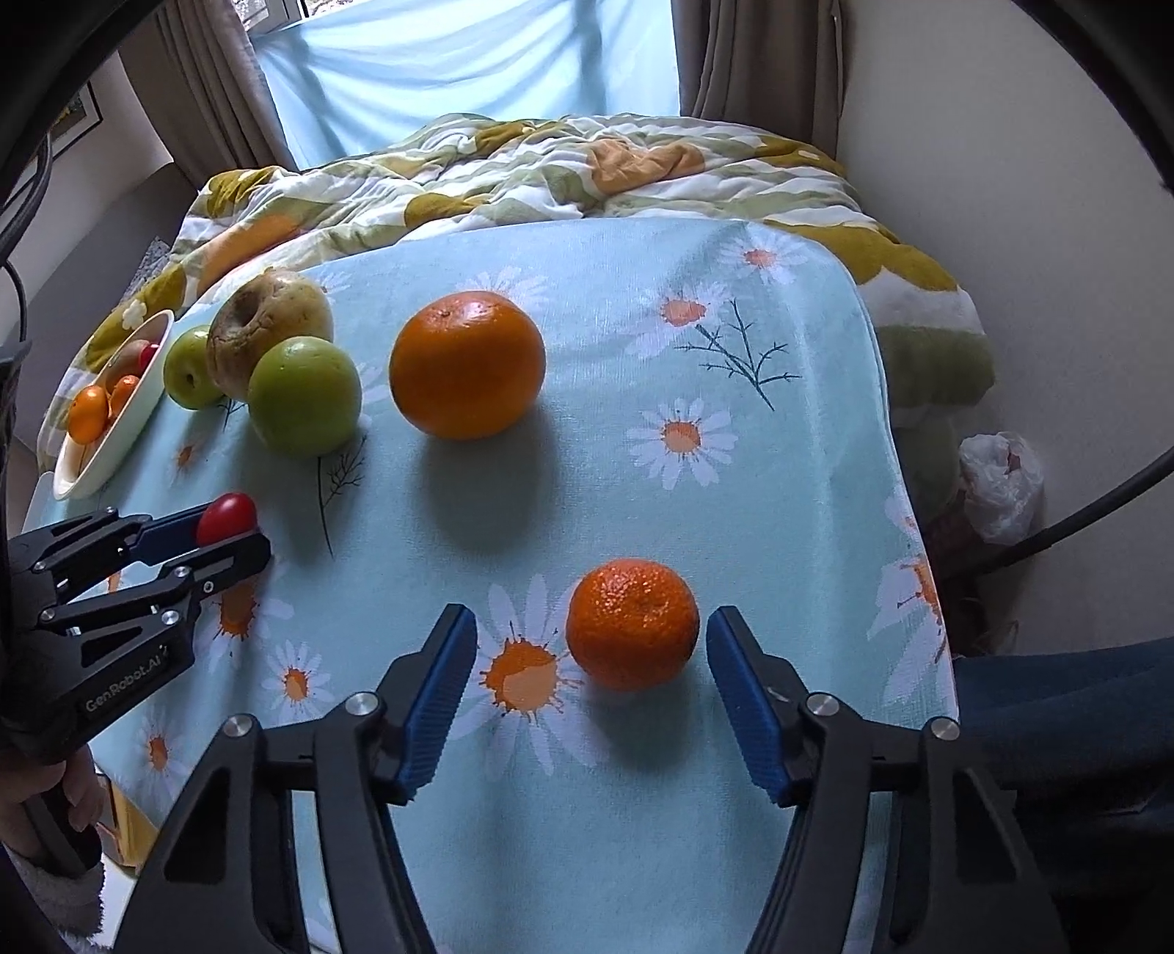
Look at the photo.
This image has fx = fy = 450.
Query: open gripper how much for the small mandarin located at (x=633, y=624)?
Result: Probably around 3.5 centimeters.
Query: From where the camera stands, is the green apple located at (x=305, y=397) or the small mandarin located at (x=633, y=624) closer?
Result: The small mandarin.
